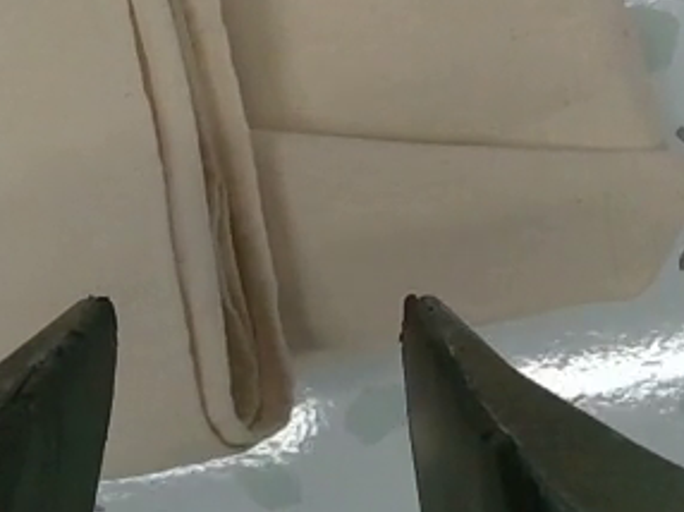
[request] Camera-to-point (x=264, y=202) range, in cm?
[reply] 21.2 cm
[request] Depth estimate for point (x=41, y=175), please. [cm]
[reply] 21.1 cm
[request] Compute the depth of point (x=118, y=51) in camera coordinates. [cm]
[reply] 20.2 cm
